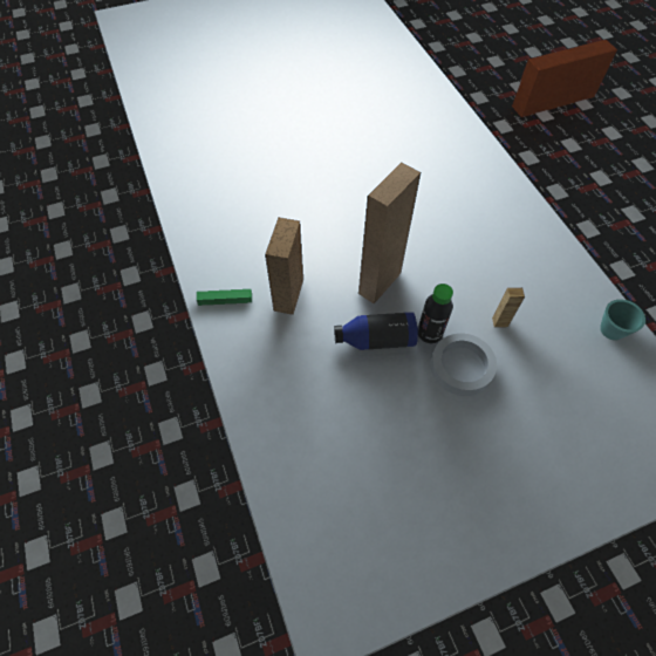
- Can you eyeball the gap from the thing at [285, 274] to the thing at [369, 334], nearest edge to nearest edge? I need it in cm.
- 8.1 cm
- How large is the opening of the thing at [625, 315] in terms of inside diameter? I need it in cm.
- 5.5 cm
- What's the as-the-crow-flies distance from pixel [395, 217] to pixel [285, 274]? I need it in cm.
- 19.1 cm
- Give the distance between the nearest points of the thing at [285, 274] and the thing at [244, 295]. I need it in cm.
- 4.1 cm
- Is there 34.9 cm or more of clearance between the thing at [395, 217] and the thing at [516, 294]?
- no
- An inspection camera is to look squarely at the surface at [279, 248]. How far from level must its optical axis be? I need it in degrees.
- 90°
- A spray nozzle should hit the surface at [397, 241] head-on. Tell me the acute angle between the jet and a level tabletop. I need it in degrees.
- 0°
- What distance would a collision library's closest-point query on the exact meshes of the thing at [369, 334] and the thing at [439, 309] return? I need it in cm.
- 1.1 cm
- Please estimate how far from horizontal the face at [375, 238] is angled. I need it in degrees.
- 90°
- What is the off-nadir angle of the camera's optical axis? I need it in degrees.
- 31°
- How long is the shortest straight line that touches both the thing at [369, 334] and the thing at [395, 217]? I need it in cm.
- 4.4 cm
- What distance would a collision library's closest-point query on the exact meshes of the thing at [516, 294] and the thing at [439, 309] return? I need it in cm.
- 8.9 cm
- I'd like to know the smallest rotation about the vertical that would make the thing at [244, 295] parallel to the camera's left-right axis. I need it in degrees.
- 4°
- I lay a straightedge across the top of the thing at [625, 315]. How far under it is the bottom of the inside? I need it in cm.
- 4.5 cm
